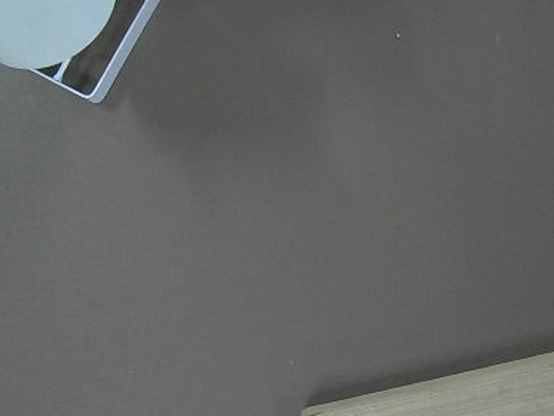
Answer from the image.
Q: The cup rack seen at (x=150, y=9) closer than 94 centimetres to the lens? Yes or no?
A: Yes.
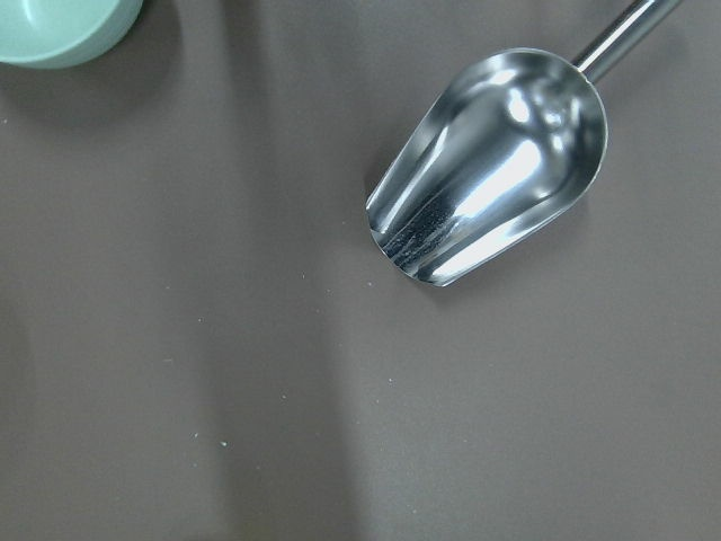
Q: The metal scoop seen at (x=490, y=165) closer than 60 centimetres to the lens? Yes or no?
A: Yes.
